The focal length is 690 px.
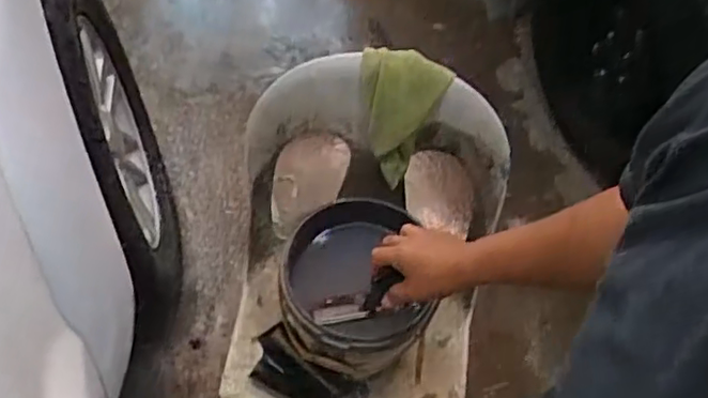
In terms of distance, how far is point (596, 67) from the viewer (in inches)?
55.01

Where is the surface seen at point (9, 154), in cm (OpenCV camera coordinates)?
(-38.4, -4.9, 76.4)

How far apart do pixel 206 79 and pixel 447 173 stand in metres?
0.688

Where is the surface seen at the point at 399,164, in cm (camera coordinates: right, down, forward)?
(6.8, -5.2, 102.4)

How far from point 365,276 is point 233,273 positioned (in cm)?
66.7

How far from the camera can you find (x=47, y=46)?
0.779m

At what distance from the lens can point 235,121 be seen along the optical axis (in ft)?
5.790

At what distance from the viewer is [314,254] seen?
100.8cm

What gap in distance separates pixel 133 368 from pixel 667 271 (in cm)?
134.0

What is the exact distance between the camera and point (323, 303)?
100.1 centimetres

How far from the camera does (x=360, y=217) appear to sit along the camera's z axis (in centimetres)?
102.0

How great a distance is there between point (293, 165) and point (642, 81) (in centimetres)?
80.2

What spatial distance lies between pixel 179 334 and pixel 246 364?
0.471 metres

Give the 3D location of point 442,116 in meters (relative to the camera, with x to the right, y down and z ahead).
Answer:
(0.118, -0.111, 0.918)

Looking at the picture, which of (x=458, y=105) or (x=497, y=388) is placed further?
(x=497, y=388)

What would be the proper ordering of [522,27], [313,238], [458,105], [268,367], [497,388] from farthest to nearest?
[522,27], [497,388], [268,367], [313,238], [458,105]

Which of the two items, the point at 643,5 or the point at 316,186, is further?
the point at 316,186

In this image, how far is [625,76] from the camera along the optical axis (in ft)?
4.553

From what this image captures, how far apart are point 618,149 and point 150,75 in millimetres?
1144

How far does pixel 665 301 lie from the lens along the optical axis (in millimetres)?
311

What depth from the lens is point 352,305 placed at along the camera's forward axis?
1.005 meters

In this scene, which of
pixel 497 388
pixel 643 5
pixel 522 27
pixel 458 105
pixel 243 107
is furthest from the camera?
pixel 243 107

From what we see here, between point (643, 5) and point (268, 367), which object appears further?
point (643, 5)
